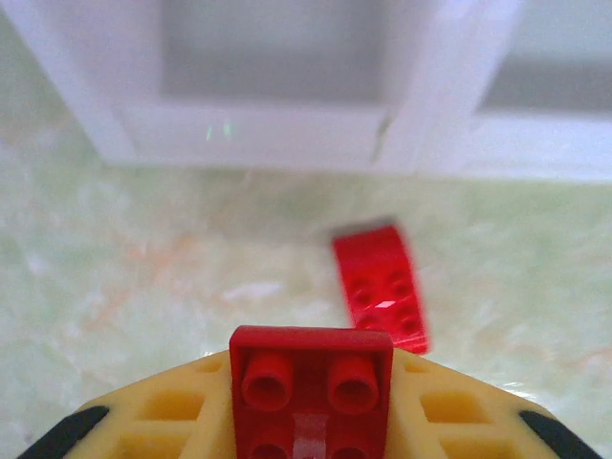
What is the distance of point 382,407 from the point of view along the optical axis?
0.066 meters

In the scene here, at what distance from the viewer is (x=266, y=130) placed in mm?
131

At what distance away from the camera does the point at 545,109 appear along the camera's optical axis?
0.163m

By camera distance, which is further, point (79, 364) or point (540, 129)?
point (79, 364)

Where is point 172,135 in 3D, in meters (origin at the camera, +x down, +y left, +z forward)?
(-0.034, 0.048, 0.134)

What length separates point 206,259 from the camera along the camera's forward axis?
181mm

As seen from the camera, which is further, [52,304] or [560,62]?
[52,304]

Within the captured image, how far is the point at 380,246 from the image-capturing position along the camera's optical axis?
16.4 centimetres

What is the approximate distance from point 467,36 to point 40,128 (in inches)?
7.29

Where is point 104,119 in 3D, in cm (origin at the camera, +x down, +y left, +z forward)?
(-3.8, 6.9, 12.8)

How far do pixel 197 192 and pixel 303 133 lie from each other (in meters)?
0.070

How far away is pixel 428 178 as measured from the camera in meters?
0.172

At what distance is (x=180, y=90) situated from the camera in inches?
6.67

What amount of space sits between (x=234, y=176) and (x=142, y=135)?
49 mm

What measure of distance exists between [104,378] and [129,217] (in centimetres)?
8.5

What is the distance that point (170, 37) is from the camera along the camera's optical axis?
16.6 centimetres

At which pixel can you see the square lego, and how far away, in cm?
(310, 378), 7.0 cm

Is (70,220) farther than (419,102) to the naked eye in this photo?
Yes
